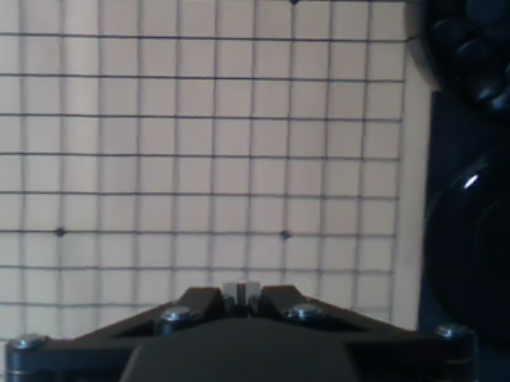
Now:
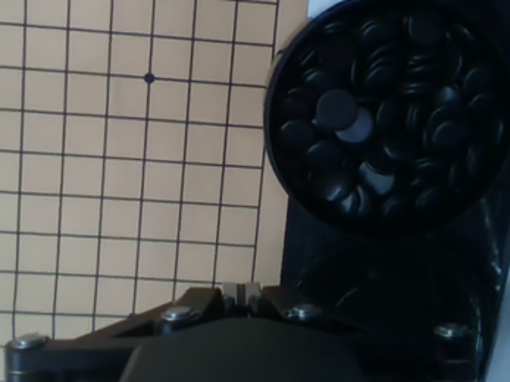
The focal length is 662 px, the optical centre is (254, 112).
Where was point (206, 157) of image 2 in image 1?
[349, 74]
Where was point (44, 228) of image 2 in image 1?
[200, 150]
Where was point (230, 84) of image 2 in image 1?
[370, 0]
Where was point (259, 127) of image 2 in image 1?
[399, 40]
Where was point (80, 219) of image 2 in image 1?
[232, 140]
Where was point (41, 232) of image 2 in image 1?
[197, 155]
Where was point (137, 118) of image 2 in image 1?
[283, 39]
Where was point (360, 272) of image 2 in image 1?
[506, 180]
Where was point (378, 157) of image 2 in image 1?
out of view
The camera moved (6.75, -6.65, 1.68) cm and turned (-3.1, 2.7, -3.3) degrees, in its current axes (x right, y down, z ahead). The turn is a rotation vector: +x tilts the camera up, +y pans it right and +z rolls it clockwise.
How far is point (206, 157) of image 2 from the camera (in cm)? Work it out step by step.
Same point in image 1: (349, 74)
Lens distortion: small
With the camera's turn undone = (349, 74) rotated by (3.1, -2.7, 3.3) degrees = (321, 43)
Disparity in x = 321 − 206 = 115 px
Pixels from centre = 321 − 254 = 67 px
Depth = (focal length × move right − pixels from centre × move ahead) ÷ disparity = (662 × 6.75 − 67 × 1.68) ÷ 115 = (4468.5 − 112.56) ÷ 115 = 4355.94 ÷ 115 = 37.9 cm
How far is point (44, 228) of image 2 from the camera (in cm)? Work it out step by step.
Same point in image 1: (200, 150)
Lens distortion: small
With the camera's turn undone = (200, 150) rotated by (3.1, -2.7, 3.3) degrees = (167, 110)
Disparity in x = 167 − 44 = 123 px
Pixels from centre = 167 − 254 = -87 px
Depth = (focal length × move right − pixels from centre × move ahead) ÷ disparity = (662 × 6.75 − (-87) × 1.68) ÷ 123 = (4468.5 − (-146.16)) ÷ 123 = 4614.66 ÷ 123 = 37.5 cm
